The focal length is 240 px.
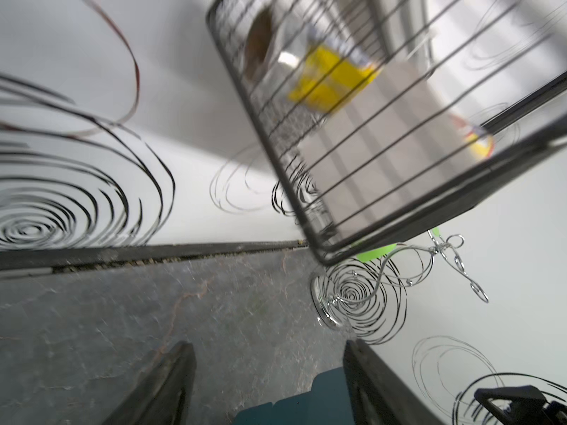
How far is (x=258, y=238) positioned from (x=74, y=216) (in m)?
0.400

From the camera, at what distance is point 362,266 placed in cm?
82.1

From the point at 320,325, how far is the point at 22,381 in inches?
21.78

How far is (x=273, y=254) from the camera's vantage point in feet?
2.059

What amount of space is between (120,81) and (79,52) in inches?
1.14

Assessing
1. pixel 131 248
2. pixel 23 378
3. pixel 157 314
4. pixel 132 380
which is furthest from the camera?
pixel 131 248

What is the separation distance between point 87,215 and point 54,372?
15.7 centimetres

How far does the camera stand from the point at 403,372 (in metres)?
0.733

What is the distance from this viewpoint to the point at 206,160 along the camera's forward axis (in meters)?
0.309

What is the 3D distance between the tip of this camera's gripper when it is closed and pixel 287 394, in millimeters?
423

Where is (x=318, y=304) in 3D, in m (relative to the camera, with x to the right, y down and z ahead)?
(0.093, 0.234, 0.653)

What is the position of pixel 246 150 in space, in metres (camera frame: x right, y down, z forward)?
(-0.054, -0.082, 0.334)

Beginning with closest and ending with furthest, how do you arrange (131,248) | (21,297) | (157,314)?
(21,297)
(157,314)
(131,248)

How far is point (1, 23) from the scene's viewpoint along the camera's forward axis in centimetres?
13.2

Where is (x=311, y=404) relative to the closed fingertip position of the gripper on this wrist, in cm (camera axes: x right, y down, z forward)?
(3.5, 14.0, 15.8)

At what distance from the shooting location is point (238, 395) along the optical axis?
35.6 cm

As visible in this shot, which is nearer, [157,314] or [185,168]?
[185,168]

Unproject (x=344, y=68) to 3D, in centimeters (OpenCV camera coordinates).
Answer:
(3.3, -7.3, 13.2)

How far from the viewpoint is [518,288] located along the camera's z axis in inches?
24.29

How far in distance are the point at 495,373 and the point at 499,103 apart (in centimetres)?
62.4

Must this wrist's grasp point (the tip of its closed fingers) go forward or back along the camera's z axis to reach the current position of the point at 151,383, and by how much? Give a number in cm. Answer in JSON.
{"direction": "back", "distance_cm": 2.9}

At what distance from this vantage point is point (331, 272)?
0.877 metres

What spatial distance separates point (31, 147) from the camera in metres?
0.190

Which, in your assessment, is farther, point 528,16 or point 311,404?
point 528,16

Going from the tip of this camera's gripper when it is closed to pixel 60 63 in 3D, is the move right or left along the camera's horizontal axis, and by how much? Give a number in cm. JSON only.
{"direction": "left", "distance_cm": 15.3}

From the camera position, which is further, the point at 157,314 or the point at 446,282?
the point at 446,282

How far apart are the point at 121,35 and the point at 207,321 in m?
0.357
